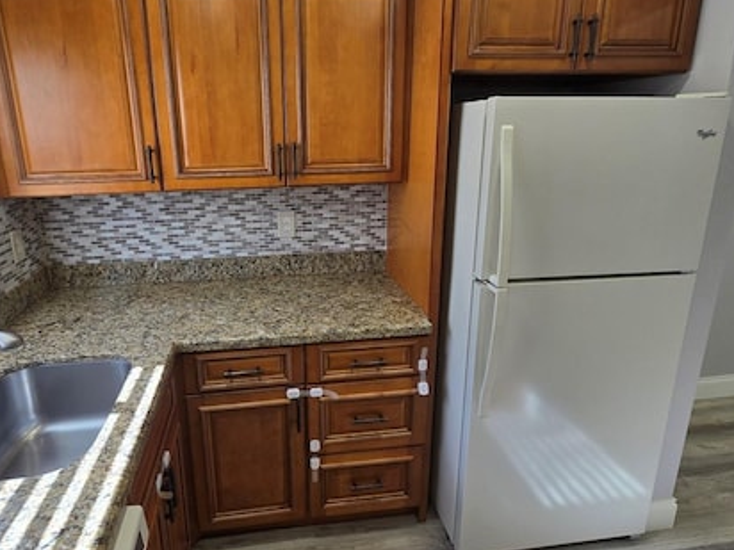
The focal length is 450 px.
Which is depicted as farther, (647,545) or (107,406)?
(647,545)

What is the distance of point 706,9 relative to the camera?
1.52 m

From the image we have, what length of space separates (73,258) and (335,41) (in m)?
1.44

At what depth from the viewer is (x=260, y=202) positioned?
6.48ft

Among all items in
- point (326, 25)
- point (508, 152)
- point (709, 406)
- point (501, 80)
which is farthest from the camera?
point (709, 406)

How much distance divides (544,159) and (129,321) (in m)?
1.50

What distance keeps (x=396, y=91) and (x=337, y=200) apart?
0.57m

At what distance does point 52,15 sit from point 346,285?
4.80 ft

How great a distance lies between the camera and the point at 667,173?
146cm

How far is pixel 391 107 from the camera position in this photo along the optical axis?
168 cm

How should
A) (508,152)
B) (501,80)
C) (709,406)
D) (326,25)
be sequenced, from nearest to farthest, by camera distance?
(508,152) → (326,25) → (501,80) → (709,406)

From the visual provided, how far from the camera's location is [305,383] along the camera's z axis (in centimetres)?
166

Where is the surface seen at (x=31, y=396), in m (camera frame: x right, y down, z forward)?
(-1.05, 0.37, 1.36)

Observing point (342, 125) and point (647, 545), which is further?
point (647, 545)

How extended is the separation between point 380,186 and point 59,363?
1.42 metres

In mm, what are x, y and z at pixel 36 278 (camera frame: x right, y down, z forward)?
(-1375, 11, 1768)

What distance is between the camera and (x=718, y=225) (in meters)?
1.67

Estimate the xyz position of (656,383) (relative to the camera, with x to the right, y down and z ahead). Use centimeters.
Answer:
(100, 37, 174)

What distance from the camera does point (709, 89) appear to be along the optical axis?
1.56 m

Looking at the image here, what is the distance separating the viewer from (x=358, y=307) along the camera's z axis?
1797 mm

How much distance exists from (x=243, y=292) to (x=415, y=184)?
2.77ft

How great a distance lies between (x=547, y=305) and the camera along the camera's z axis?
1521 mm

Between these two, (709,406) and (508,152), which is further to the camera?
(709,406)
